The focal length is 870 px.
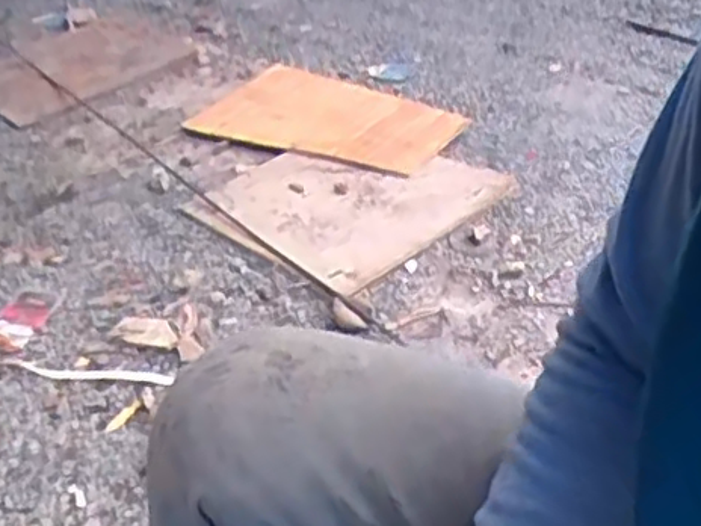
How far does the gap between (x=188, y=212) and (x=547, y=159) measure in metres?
0.61

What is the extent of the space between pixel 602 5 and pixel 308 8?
73.5 centimetres

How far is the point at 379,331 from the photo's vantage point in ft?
3.76

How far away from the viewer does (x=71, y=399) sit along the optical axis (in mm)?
1092

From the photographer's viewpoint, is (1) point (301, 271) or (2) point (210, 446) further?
(1) point (301, 271)

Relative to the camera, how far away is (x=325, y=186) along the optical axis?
143.1cm

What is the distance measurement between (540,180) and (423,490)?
107.6cm

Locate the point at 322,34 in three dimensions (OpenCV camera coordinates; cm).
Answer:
(-6.8, -56.2, 212.8)

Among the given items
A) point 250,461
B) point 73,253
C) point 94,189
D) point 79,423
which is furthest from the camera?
point 94,189

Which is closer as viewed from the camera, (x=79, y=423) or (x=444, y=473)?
(x=444, y=473)

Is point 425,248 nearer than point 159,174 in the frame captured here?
Yes

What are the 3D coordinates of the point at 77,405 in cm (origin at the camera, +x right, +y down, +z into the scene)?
(-33.8, 17.7, 107.9)

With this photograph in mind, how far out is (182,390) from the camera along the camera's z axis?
43.3cm

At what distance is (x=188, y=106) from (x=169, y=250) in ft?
1.69

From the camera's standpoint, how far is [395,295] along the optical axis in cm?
120.7

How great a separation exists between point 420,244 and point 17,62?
112.9 centimetres

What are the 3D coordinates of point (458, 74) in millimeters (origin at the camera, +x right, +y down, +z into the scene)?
(231, -402, 1847)

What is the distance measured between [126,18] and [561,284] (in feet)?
4.51

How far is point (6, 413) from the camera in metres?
1.08

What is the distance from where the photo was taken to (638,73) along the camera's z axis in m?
1.76

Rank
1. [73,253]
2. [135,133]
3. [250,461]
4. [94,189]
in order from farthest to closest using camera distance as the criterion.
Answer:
[135,133] > [94,189] > [73,253] > [250,461]

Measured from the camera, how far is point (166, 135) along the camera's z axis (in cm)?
165.7

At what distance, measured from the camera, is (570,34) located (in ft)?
6.51
